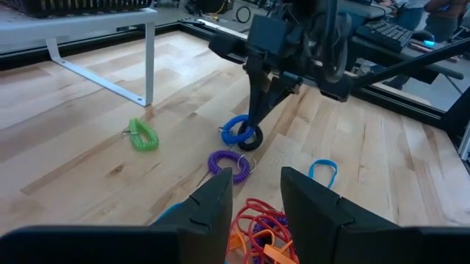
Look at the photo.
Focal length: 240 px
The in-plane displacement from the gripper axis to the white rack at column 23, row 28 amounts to 6.9 inches left and 2.8 inches up.
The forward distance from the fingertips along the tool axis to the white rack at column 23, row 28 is 4.0 inches.
